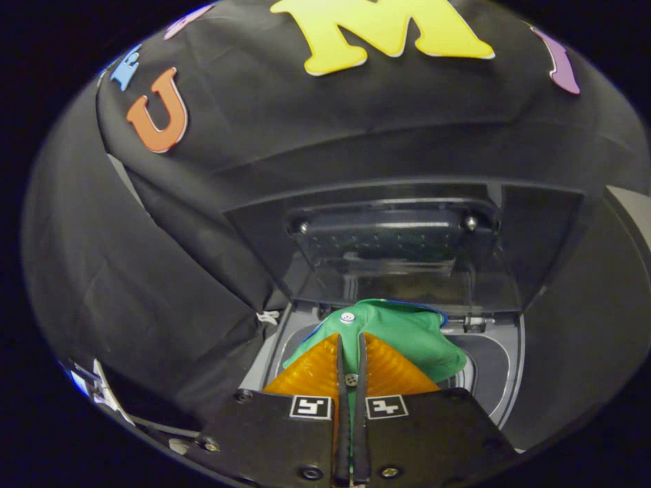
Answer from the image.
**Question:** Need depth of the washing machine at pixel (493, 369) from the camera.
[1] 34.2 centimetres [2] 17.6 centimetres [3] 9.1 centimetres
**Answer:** 2

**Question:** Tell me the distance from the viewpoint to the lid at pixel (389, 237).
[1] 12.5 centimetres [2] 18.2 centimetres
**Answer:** 2

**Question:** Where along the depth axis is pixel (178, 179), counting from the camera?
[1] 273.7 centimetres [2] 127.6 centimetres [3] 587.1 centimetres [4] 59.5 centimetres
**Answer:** 4

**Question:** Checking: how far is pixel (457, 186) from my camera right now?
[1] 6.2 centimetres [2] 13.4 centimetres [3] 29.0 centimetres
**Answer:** 2

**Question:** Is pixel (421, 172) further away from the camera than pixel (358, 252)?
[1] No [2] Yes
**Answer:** 2

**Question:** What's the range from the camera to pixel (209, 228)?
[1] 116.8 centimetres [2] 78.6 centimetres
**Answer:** 2

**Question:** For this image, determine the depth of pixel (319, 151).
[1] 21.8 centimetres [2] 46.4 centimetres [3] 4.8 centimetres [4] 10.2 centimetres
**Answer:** 2

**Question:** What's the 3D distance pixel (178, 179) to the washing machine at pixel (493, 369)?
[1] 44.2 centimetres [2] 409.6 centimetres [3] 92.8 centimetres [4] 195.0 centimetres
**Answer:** 3

